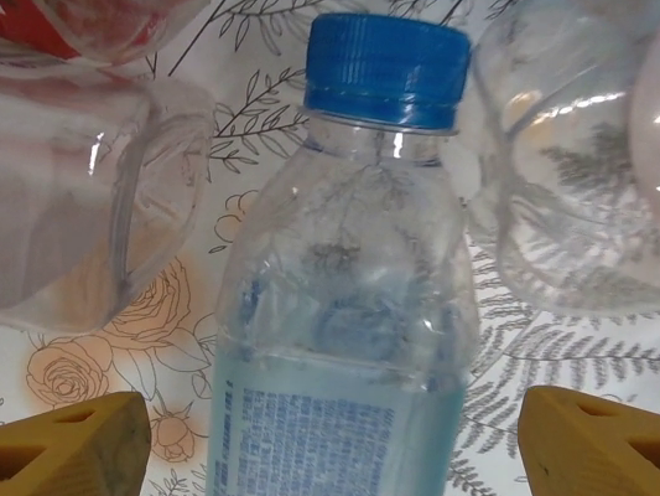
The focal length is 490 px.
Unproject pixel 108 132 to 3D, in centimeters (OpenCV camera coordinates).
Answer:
(-3.6, -1.9, 7.8)

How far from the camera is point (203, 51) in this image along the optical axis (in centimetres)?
12.1

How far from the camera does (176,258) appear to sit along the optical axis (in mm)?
142

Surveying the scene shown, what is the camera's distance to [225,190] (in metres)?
0.135

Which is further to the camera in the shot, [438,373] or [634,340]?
[634,340]

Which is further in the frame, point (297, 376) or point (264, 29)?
point (264, 29)

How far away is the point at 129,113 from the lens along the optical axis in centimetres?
8.1

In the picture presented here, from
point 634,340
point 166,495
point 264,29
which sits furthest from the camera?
point 166,495

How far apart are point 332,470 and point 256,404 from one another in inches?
0.83

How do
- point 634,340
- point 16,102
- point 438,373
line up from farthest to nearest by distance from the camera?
point 634,340 → point 438,373 → point 16,102

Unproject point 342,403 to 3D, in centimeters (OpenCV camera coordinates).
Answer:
(0.2, 3.0, 9.4)

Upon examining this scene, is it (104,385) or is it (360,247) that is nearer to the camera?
(360,247)

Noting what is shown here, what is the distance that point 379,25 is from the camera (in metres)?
0.082

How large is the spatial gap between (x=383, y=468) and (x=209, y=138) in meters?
0.088

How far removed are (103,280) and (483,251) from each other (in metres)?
0.100

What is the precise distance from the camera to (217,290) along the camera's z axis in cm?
14.6

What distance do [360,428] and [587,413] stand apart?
40mm

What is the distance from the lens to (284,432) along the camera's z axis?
3.83 inches

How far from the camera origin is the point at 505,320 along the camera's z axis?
0.148 m

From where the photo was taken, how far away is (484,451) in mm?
165

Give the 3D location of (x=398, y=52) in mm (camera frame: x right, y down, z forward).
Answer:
(12, -35, 85)

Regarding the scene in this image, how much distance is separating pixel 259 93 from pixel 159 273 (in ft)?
0.191
